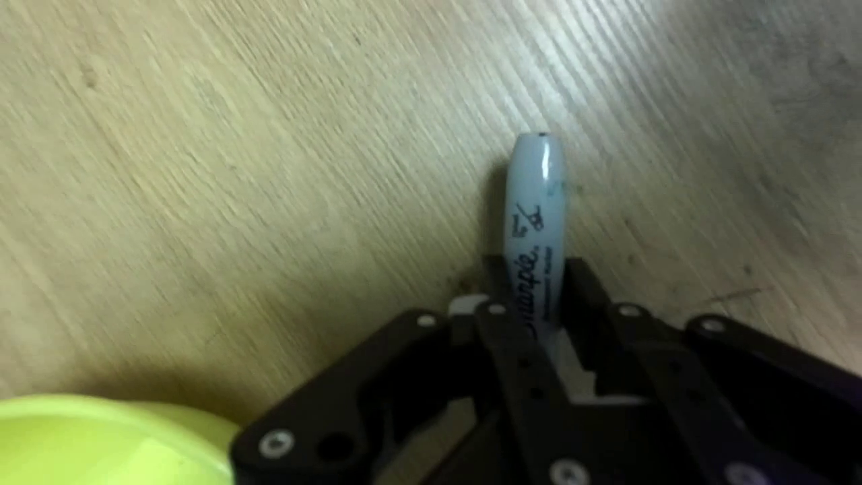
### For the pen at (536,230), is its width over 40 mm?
No.

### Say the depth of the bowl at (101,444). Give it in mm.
213 mm.

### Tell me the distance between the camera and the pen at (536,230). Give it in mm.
155 mm.

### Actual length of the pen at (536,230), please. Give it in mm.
61 mm.

